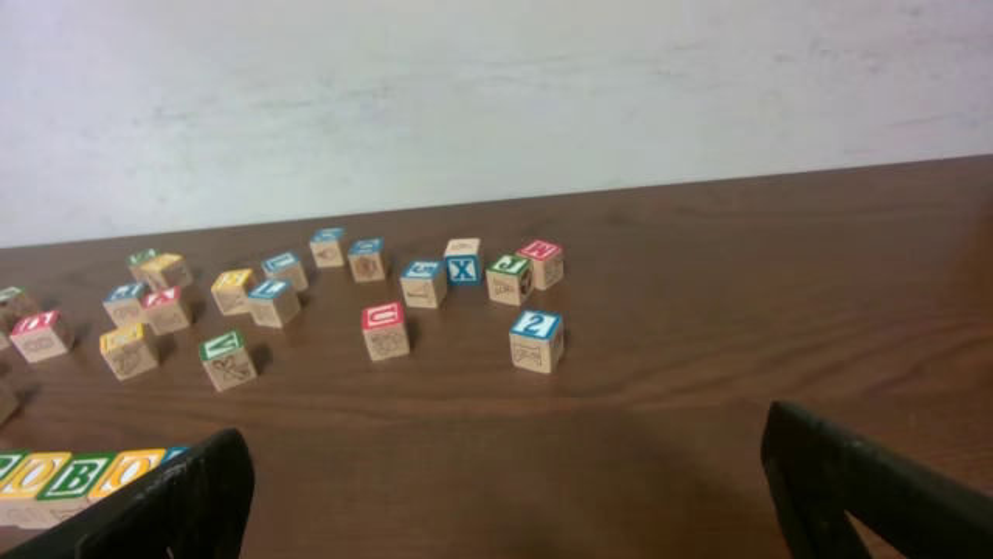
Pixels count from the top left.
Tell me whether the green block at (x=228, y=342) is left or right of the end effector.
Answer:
left
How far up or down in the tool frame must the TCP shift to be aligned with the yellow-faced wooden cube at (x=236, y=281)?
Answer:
down 12.2 centimetres
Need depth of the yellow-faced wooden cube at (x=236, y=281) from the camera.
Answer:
about 45.7 centimetres
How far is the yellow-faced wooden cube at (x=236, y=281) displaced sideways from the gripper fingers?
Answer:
left 23.5 centimetres
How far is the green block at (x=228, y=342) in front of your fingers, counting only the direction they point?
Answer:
about 24.8 centimetres
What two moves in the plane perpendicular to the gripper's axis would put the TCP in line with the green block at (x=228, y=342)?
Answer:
left 19.9 centimetres, down 12.9 centimetres
